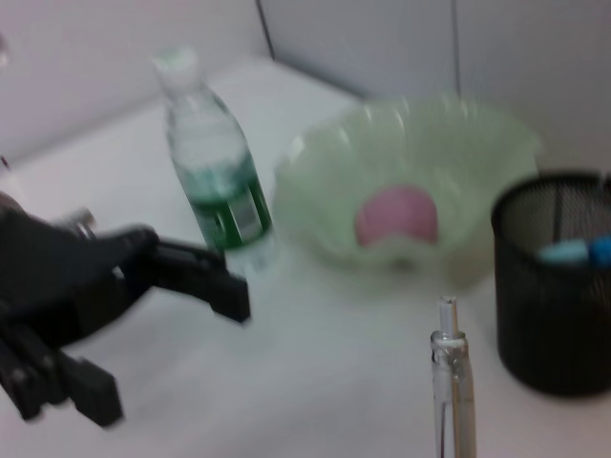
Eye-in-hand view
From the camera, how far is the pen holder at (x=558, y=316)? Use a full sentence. The camera is separated from the pen holder at (x=558, y=316) by 30.6 centimeters.
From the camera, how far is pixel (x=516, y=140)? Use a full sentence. The camera is separated from pixel (x=516, y=140) by 47.6 centimeters.
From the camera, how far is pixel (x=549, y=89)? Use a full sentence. The camera is separated from pixel (x=549, y=89) by 45.7 centimeters.
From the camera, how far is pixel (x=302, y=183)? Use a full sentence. The camera is separated from pixel (x=302, y=183) by 50.9 centimeters.
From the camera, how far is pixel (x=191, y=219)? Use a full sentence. The camera is separated from pixel (x=191, y=219) by 57.1 centimeters.
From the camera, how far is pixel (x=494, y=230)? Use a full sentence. The camera is separated from pixel (x=494, y=230) by 31.1 centimeters.
